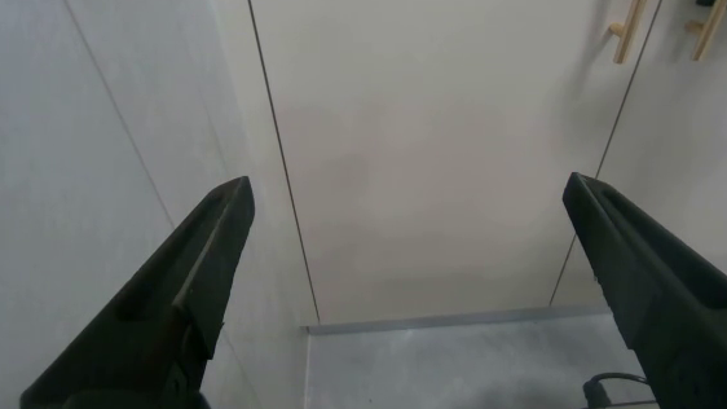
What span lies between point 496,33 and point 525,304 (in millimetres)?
489

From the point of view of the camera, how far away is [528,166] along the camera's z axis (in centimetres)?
51.6

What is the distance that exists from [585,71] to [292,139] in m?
0.33

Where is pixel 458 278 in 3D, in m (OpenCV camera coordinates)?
(0.151, 0.118, 0.658)

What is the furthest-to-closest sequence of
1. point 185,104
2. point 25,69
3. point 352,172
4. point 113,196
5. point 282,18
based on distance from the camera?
point 352,172 → point 282,18 → point 185,104 → point 113,196 → point 25,69

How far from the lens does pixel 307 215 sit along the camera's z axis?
549mm

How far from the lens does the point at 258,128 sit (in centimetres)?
46.2

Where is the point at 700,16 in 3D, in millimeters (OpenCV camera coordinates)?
(335, -187, 400)

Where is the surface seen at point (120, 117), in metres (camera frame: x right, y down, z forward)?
(-0.120, -0.043, 0.211)

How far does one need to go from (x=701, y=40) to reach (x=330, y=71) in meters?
0.37

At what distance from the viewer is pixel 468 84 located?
441 millimetres

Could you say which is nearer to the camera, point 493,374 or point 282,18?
point 282,18

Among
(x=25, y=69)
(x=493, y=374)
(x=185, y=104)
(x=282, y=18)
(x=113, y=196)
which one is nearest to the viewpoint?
(x=25, y=69)

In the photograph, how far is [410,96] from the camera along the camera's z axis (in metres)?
0.45

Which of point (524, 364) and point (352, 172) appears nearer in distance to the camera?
point (352, 172)

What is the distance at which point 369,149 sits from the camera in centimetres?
48.9

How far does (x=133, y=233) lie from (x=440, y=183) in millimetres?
377

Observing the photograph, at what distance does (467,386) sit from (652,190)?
43.4cm

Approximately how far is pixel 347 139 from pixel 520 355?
0.54 m

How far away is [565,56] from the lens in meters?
0.42

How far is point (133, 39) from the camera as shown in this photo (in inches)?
8.97

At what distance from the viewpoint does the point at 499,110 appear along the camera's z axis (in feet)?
1.52
